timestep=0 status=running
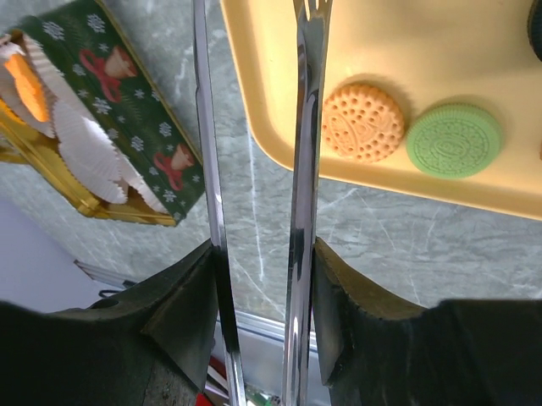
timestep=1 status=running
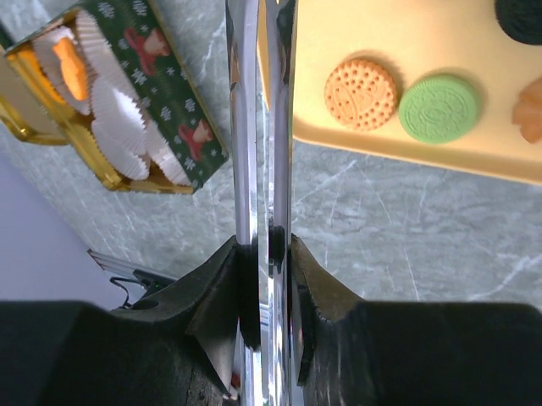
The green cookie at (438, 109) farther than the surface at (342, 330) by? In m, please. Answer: 0.161 m
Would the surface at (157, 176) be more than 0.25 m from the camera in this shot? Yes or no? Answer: yes
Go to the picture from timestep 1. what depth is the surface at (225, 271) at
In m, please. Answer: 0.099 m
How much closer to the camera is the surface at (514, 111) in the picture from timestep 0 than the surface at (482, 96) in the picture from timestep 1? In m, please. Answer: 0.036 m
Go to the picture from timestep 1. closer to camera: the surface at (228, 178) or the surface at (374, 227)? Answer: the surface at (374, 227)
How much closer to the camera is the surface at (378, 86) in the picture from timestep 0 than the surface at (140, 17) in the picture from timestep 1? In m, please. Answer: 0.078 m
